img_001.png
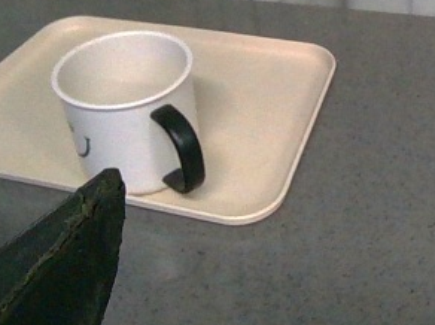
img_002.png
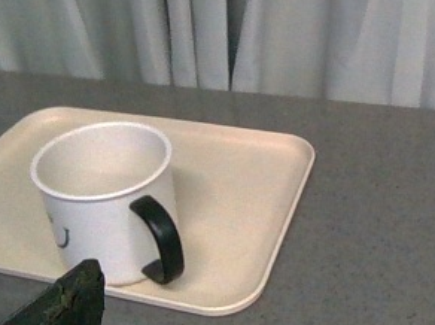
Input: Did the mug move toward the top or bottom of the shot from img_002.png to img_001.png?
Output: top
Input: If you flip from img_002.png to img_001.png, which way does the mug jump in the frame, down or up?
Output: up
